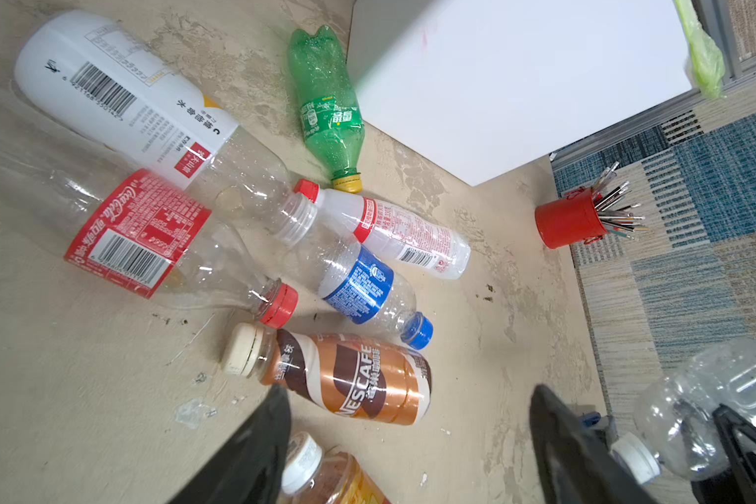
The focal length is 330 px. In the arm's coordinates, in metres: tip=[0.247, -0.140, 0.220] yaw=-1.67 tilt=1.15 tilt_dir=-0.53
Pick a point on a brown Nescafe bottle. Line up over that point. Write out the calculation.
Brown Nescafe bottle: at (357, 375)
Where the gripper would land: (198, 408)
Offset right in the image ≈ 0.088 m
Offset up in the image ≈ 0.020 m
Image right, in the arm's axes = (cos(yaw), sin(yaw)) = (cos(-1.67), sin(-1.67)) = (-0.099, -0.995)
Image up, in the arm's axes = (-sin(yaw), cos(yaw)) = (0.995, -0.099)
Move = offset right × image right + offset up × image up = 0.088 × (-0.099, -0.995) + 0.020 × (0.995, -0.099) = (0.011, -0.090) m
New position = tip + move = (0.247, -0.140) + (0.011, -0.090) = (0.258, -0.230) m
Length of the move = √(0.011² + (-0.090)²) = 0.091 m
Lined up already (within 0.02 m)? 0.091 ≥ 0.02, so no
